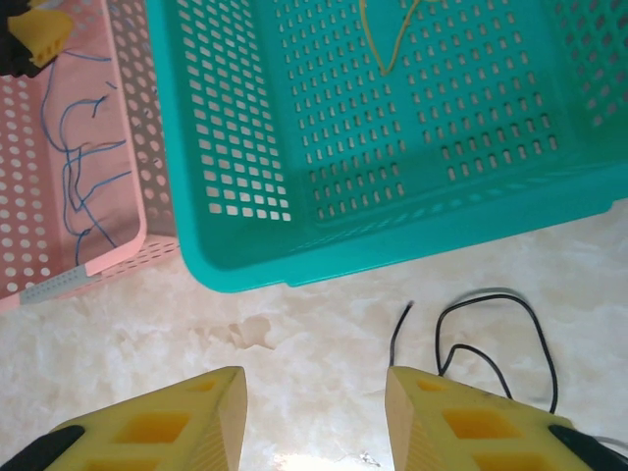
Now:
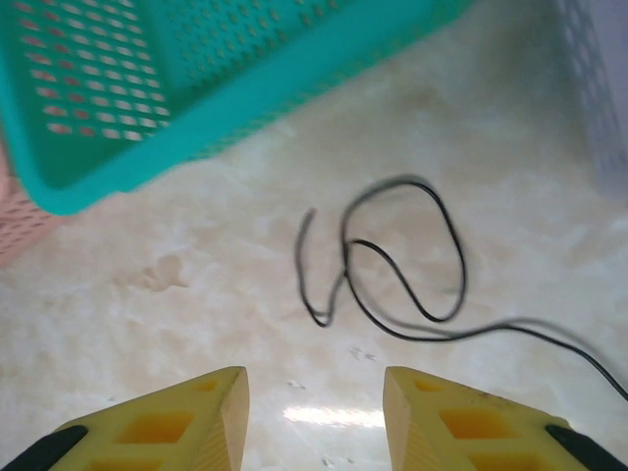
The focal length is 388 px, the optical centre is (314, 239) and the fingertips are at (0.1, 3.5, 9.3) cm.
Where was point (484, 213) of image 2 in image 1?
[576, 335]
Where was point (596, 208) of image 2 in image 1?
out of view
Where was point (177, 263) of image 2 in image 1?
[265, 325]
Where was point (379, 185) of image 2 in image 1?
[480, 294]
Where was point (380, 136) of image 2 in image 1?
[485, 251]
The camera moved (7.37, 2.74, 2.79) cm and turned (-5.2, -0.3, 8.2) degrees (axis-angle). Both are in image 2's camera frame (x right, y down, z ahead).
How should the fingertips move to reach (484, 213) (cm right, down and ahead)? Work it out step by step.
Same point in image 1: (576, 335)
Lens distortion: small
Without the rotation = (576, 335) rotated by (5.2, 0.3, -8.2) degrees = (584, 261)
Disparity in x = 584 - 484 = 100 px
Pixels from centre = 584 - 314 = 270 px
Depth = (focal length · move right - pixels from centre · move ahead) / disparity = (388 · 7.37 - 270 · 2.79) / 100 = (2859.56 - 753.3) / 100 = 2106.26 / 100 = 21.1 cm
Right of the camera = (x - centre x) · depth / focal length = (484 - 314) · 21.1 / 388 = 9.2 cm
Down from the camera = (y - centre y) · depth / focal length = (213 - 239) · 21.1 / 388 = -1.4 cm
Offset = (right, down, depth) - fingertips = (9.2, -1.4, 21.1) - (0.1, 3.5, 9.3) = (9.1, -4.9, 11.8) cm
Would the fingertips close on that exact spot? no
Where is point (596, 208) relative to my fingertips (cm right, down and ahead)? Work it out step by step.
Same point in image 1: out of view, so can't triangulate
Estimated depth ≈ 18.3 cm
Right of the camera ≈ 13.5 cm
Down from the camera ≈ -1.5 cm
Offset = (right, down, depth) - fingertips = (13.5, -1.5, 18.3) - (0.1, 3.5, 9.3) = (13.4, -5.0, 9.0) cm
Would the fingertips close on that exact spot? no
